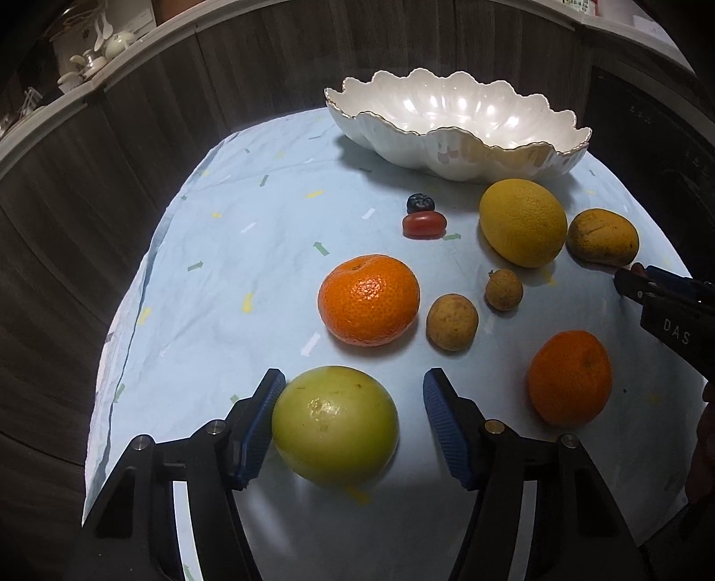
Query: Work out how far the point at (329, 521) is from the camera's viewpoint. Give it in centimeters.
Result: 9.0 centimeters
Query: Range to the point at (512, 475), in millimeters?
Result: 50 millimeters
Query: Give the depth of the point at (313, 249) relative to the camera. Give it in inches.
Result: 7.1 inches
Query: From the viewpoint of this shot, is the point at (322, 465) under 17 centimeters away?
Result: Yes
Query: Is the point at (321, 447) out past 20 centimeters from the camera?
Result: No
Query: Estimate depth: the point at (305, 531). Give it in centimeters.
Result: 8.7 centimeters
